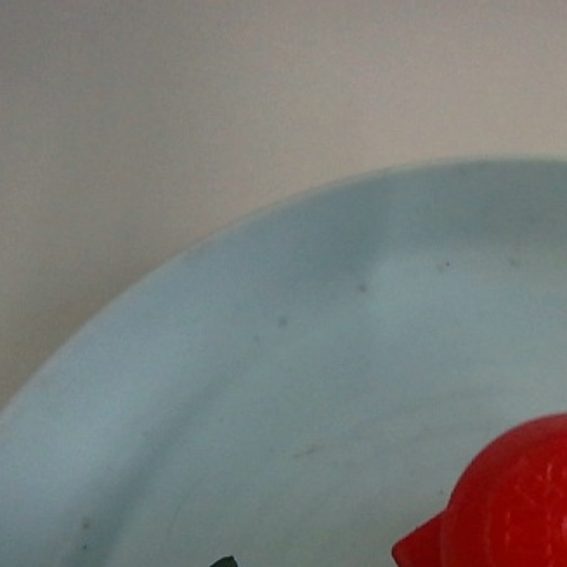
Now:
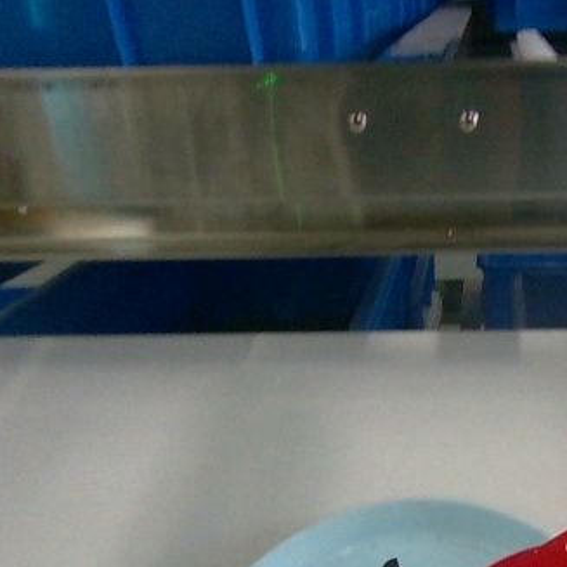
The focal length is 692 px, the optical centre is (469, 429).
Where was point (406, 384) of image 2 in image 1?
out of view
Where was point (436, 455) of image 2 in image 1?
[450, 74]
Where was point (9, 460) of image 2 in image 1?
out of view
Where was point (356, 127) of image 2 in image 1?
out of view
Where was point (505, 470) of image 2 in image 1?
out of view
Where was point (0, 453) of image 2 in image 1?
out of view
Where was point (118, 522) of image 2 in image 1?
out of view
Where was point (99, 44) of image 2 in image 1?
out of view
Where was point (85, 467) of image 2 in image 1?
out of view
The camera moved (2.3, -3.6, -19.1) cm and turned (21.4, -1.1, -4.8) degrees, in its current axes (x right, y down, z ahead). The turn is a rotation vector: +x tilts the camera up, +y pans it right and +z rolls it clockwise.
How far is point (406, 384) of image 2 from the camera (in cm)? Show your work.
In image 1: out of view, so can't triangulate
Depth by eye: about 44.3 cm
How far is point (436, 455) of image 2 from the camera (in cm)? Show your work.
In image 1: (450, 74)
Lens distortion: small
With the camera's turn undone = (450, 74) rotated by (-21.4, 1.1, 4.8) degrees = (481, 359)
Parallax in y = 359 - 455 = -96 px
Pixels from centre = 359 - 429 = -70 px
Depth = (focal length * move down - pixels from centre * move ahead) / parallax = (692 * (-3.6) - (-70) * (-19.1)) / (-96) = (-2491.2 - 1337) / (-96) = -3828.2 / (-96) = 39.9 cm
